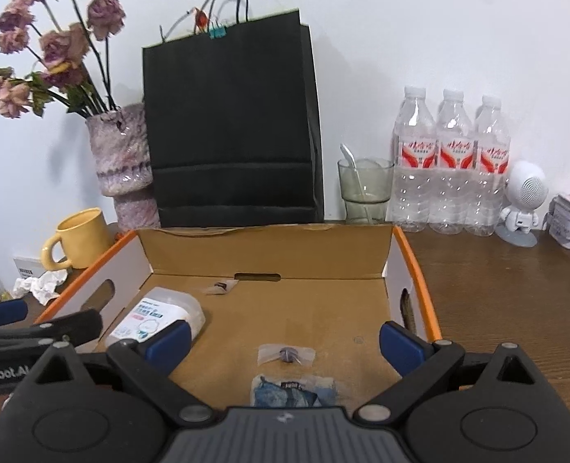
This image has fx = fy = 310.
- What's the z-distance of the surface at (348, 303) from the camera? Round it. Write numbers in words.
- Thirty-two centimetres.
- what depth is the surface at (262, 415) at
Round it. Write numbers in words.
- Five centimetres.
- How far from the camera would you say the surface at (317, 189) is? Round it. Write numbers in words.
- Forty-two centimetres.
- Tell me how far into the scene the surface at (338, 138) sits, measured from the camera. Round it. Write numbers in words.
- Forty-eight centimetres.
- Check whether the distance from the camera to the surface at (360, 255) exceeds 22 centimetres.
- Yep.
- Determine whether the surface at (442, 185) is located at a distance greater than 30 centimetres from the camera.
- Yep.
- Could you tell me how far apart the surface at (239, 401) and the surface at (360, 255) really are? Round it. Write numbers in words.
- Twenty-one centimetres.
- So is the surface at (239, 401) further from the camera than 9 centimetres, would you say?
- Yep.
